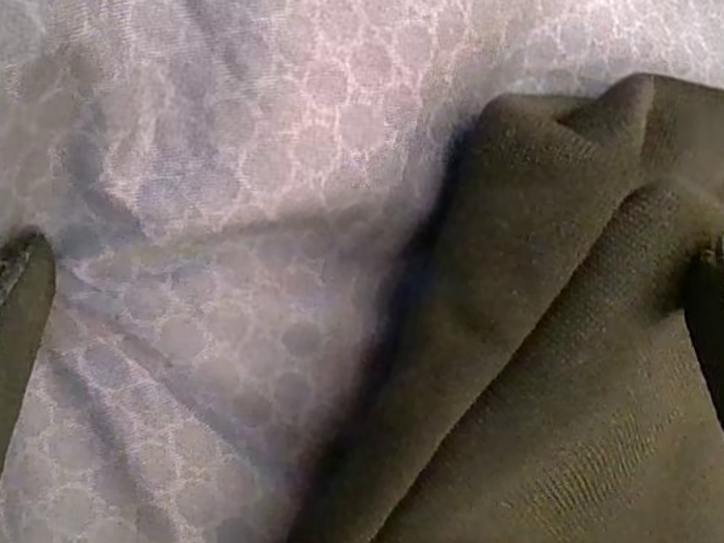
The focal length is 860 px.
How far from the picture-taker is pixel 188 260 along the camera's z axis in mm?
128

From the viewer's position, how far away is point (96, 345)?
126 millimetres

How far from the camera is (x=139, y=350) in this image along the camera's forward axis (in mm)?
129

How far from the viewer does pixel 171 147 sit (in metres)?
0.123

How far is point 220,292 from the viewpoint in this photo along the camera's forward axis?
5.24 inches

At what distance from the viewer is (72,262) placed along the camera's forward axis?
0.398 feet
